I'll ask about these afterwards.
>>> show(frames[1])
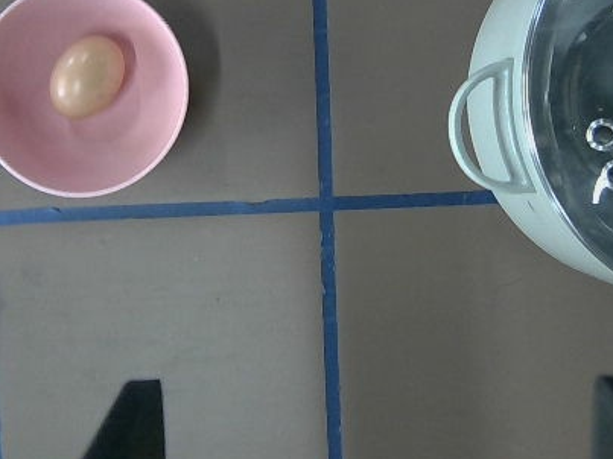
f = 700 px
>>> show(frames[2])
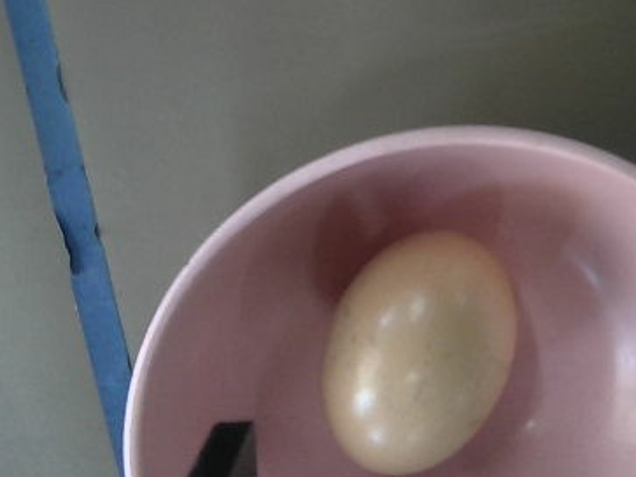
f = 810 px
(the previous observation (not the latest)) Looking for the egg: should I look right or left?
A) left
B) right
A
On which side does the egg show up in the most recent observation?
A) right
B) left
A
